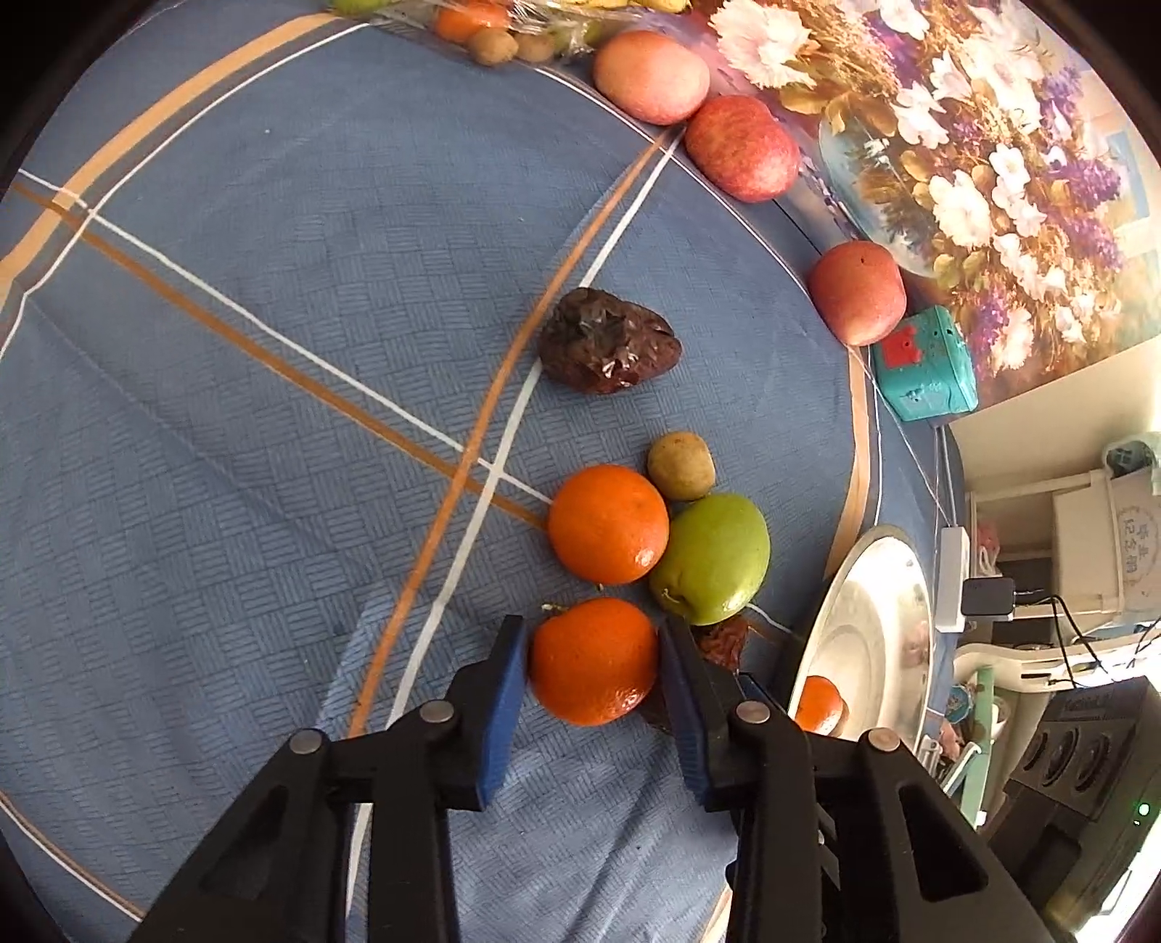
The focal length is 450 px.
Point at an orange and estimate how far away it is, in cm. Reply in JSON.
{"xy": [594, 656], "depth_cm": 10.7}
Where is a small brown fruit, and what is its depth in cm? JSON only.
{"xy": [679, 463], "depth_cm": 15.2}
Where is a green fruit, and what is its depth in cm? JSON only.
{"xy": [711, 568], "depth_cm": 13.7}
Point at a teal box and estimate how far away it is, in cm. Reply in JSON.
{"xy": [925, 371], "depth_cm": 27.4}
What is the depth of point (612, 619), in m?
0.11
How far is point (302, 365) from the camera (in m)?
0.10
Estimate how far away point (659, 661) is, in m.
0.12
